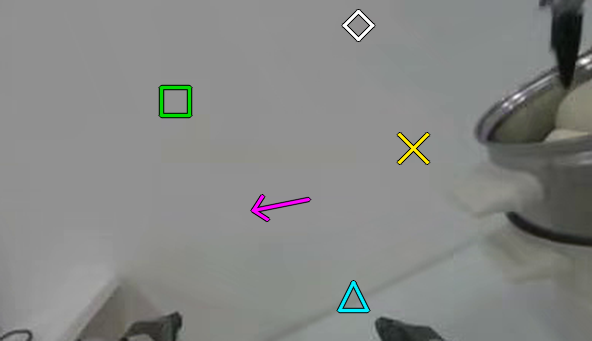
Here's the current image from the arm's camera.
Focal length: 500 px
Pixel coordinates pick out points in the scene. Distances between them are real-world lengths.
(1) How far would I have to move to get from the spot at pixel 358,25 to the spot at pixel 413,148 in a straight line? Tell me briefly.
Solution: roughly 7.1 inches
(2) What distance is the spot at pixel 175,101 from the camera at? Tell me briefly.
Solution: Looks like 27.4 inches.
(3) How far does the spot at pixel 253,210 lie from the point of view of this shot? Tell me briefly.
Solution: Depth: 28.4 inches.
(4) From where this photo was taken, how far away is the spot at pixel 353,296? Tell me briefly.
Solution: 29.0 inches, roughly.
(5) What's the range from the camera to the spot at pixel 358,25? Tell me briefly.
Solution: 26.8 inches from the camera.
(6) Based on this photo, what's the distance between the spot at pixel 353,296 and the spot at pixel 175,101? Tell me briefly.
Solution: roughly 15.0 inches
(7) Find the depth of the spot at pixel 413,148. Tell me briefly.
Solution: Maybe 27.8 inches.
